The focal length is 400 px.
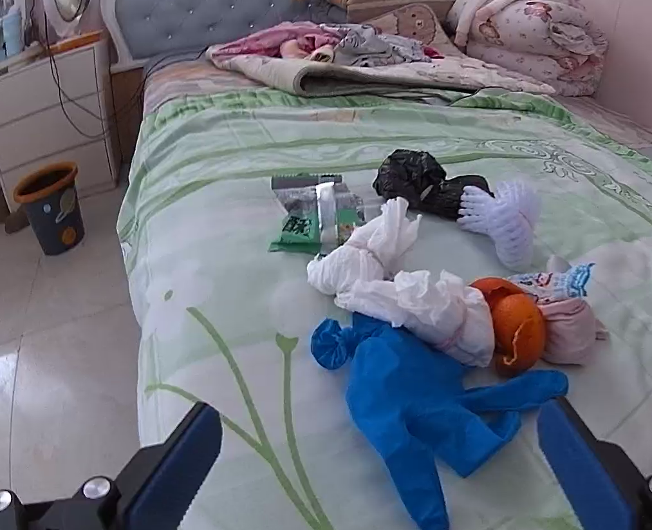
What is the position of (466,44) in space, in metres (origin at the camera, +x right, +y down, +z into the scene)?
(0.576, -0.980, 1.457)

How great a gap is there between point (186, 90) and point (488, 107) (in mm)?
711

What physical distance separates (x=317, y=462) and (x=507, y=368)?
115 mm

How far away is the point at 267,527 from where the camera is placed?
144 mm

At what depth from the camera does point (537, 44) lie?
117.0 centimetres

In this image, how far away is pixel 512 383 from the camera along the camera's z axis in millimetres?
184

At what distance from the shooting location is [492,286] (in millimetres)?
233

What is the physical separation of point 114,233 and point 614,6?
235.2cm

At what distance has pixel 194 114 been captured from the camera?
561mm

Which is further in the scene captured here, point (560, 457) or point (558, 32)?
point (558, 32)

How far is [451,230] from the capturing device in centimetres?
34.5

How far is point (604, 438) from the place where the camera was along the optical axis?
0.164 m

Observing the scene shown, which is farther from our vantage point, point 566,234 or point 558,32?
point 558,32

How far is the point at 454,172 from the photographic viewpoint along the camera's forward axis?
466 mm

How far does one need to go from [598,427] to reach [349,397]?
14.5cm

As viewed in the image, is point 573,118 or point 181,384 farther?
point 573,118

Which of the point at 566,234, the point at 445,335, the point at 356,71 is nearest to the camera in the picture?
the point at 445,335

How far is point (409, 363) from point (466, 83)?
91.7cm

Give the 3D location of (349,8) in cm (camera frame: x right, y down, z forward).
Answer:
(5.9, -105.8, 138.4)

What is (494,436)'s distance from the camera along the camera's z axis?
14.8 cm

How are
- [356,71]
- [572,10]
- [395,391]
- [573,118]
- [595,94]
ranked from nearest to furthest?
[395,391] → [356,71] → [573,118] → [572,10] → [595,94]

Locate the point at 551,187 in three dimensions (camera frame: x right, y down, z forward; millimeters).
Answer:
(299, -111, 465)

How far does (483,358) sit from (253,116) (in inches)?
20.10
